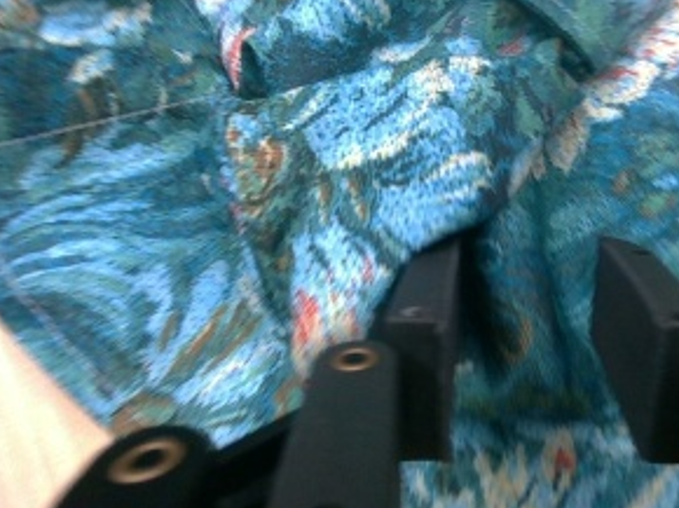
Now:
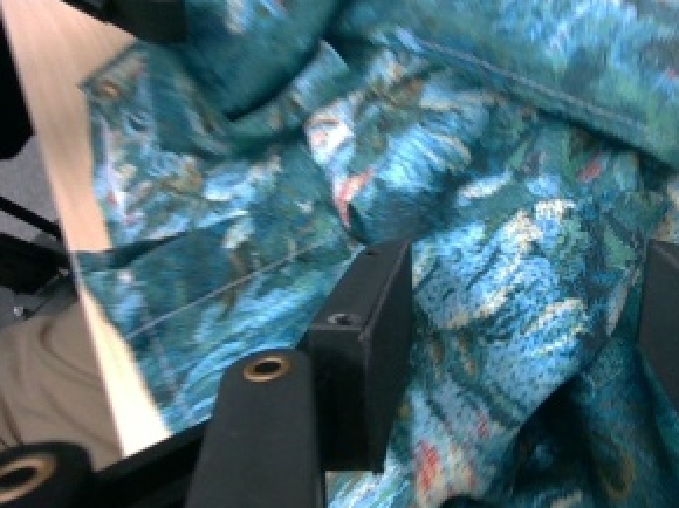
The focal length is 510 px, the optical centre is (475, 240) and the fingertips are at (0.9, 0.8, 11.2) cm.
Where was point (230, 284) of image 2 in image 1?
[75, 126]
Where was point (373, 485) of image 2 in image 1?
[242, 364]
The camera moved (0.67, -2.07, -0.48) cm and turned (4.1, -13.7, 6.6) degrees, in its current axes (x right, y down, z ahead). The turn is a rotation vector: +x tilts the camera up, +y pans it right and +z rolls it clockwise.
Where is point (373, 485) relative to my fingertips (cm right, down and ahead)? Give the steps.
Match in image 1: (242, 364)
Lens distortion: small
Without the rotation = (242, 364) rotated by (-4.1, 13.7, -6.6) degrees = (390, 411)
Shift in y = 411 - 485 = -74 px
Pixels from centre = 411 - 240 = 171 px
Depth = (focal length * move down - pixels from centre * move ahead) / shift = (510 * (-2.07) - 171 * (-0.48)) / (-74) = (-1055.7 - (-82.08)) / (-74) = -973.62 / (-74) = 13.2 cm
Right of the camera = (x - centre x) * depth / focal length = (373 - 475) * 13.2 / 510 = -2.6 cm
Down from the camera = (y - centre y) * depth / focal length = (485 - 240) * 13.2 / 510 = 6.3 cm
Offset = (right, down, depth) - fingertips = (-2.6, 6.3, 13.2) - (0.9, 0.8, 11.2) = (-3.5, 5.5, 2.0) cm
Between the fingers? no
